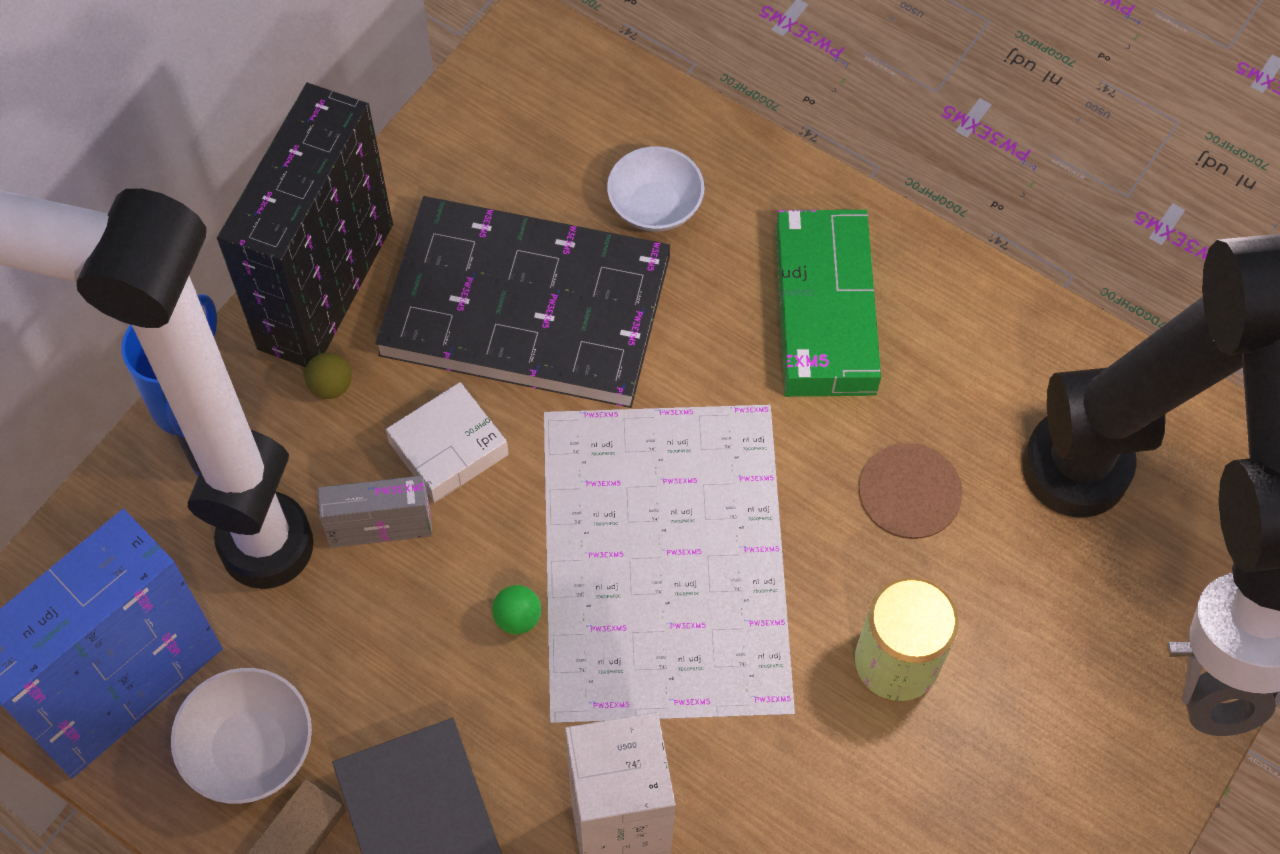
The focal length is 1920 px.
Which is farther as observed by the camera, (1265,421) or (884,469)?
(884,469)

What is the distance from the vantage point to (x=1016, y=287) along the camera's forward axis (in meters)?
1.834

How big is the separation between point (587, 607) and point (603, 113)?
1.723 feet

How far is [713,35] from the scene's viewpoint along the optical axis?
10.099 ft

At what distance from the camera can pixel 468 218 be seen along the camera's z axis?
1834 millimetres

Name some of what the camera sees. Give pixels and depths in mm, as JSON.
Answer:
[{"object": "bowl", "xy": [241, 735], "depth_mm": 1631}]

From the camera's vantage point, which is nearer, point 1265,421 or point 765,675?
point 1265,421

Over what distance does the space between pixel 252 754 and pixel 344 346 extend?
39.8cm

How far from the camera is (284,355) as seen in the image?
1783 mm

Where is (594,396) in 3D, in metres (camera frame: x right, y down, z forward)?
(-0.042, -0.028, 1.773)

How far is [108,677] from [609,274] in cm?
59.2

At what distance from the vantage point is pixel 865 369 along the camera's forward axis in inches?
68.92

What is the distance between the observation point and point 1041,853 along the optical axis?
1.597 meters

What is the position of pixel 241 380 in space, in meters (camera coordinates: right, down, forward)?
(-0.371, -0.043, 1.784)

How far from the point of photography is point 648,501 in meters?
1.733

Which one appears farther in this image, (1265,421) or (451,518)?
(451,518)

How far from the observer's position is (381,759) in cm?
159.0

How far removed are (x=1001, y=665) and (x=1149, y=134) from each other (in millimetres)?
1566
